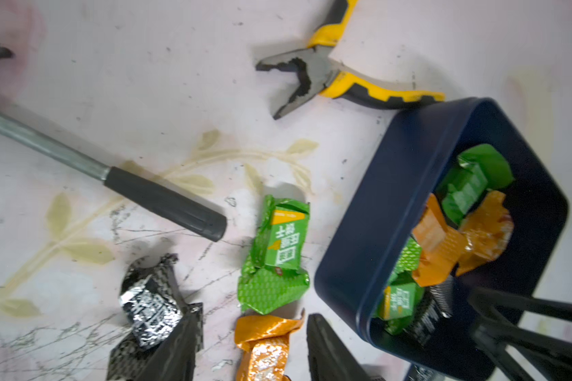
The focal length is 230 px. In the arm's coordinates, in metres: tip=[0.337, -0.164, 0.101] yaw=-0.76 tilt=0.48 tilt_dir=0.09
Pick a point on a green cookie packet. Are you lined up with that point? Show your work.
Green cookie packet: at (273, 281)
Spot straight below the gripper: (216, 255)
Gap right in the image ≈ 0.039 m
Gap up in the image ≈ -0.016 m
Image right, in the arm's axes = (cos(yaw), sin(yaw)) = (cos(-0.76), sin(-0.76)) = (0.725, -0.689)
Image up, in the arm's axes = (-sin(yaw), cos(yaw)) = (0.689, 0.725)
Move = gap right × image right + gap up × image up = 0.039 × (0.725, -0.689) + (-0.016) × (0.689, 0.725) = (0.017, -0.038) m
New position = tip + move = (0.337, -0.164) + (0.017, -0.038) = (0.354, -0.202) m
Distance to move = √(0.017² + (-0.038)²) = 0.042 m
Lined up (within 0.02 m)? 0.042 ≥ 0.02, so no
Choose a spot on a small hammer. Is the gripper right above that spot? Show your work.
Small hammer: at (191, 215)
Spot straight below the gripper: (216, 255)
Gap right in the image ≈ -0.018 m
Gap up in the image ≈ 0.032 m
Image right, in the arm's axes = (cos(yaw), sin(yaw)) = (cos(-0.76), sin(-0.76)) = (0.725, -0.689)
Image up, in the arm's axes = (-sin(yaw), cos(yaw)) = (0.689, 0.725)
Move = gap right × image right + gap up × image up = -0.018 × (0.725, -0.689) + 0.032 × (0.689, 0.725) = (0.009, 0.036) m
New position = tip + move = (0.337, -0.164) + (0.009, 0.036) = (0.346, -0.128) m
Distance to move = √(0.009² + 0.036²) = 0.037 m
Lined up (within 0.02 m)? 0.037 ≥ 0.02, so no
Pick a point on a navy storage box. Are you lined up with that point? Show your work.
Navy storage box: at (430, 133)
Spot straight below the gripper: (216, 255)
Gap right in the image ≈ 0.152 m
Gap up in the image ≈ 0.085 m
Image right, in the arm's axes = (cos(yaw), sin(yaw)) = (cos(-0.76), sin(-0.76)) = (0.725, -0.689)
Image up, in the arm's axes = (-sin(yaw), cos(yaw)) = (0.689, 0.725)
Move = gap right × image right + gap up × image up = 0.152 × (0.725, -0.689) + 0.085 × (0.689, 0.725) = (0.169, -0.043) m
New position = tip + move = (0.337, -0.164) + (0.169, -0.043) = (0.506, -0.207) m
Distance to move = √(0.169² + (-0.043)²) = 0.174 m
Lined up (within 0.02 m)? 0.174 ≥ 0.02, so no
